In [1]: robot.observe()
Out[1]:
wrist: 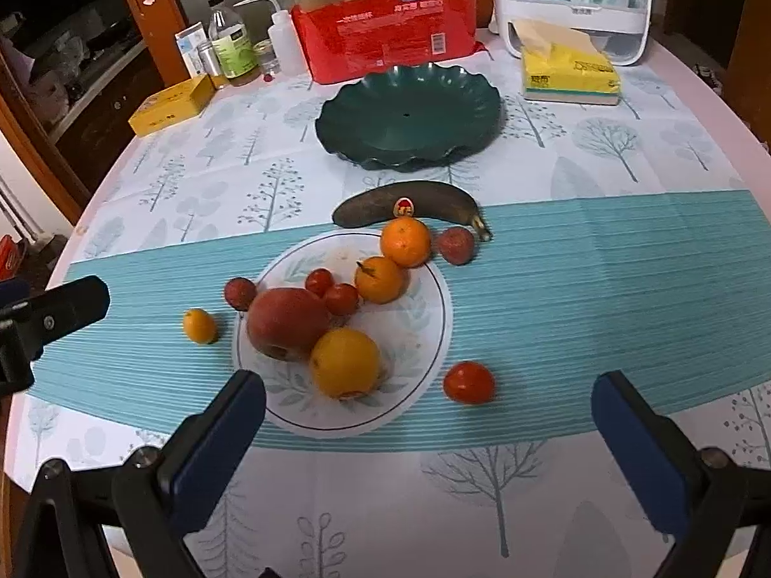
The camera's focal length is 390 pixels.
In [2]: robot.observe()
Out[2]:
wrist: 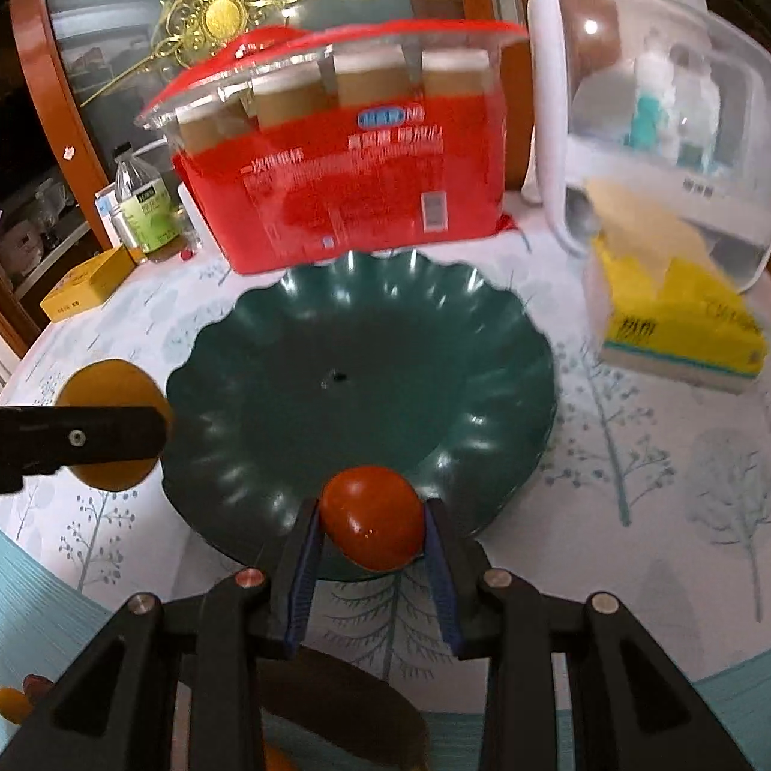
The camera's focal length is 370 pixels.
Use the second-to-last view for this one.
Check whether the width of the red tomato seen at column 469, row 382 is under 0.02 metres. no
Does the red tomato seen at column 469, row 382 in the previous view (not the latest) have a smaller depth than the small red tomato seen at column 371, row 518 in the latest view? no
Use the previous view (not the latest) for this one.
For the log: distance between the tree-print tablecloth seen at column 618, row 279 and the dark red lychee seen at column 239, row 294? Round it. 0.35 metres
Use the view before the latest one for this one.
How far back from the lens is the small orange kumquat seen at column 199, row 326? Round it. 0.31 metres
